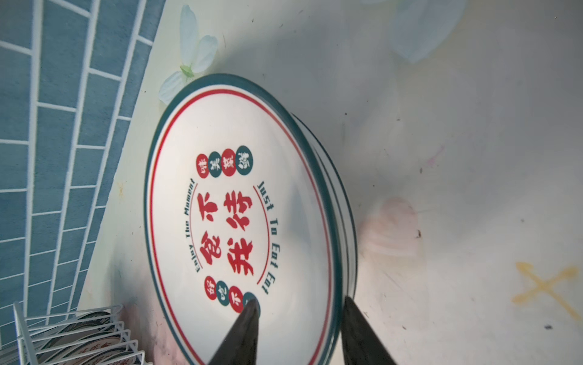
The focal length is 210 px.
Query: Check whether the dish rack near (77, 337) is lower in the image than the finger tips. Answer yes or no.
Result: Yes
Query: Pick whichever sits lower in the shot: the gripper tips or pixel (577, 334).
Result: Pixel (577, 334)
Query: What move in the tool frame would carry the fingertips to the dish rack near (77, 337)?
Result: 31.8 centimetres left; 22.4 centimetres down; 11.9 centimetres forward
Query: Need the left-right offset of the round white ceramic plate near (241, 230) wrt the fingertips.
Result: 3.7 centimetres left
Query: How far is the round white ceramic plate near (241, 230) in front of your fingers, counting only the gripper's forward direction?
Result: 5.9 centimetres
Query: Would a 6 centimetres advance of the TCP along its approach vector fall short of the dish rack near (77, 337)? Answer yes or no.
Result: Yes
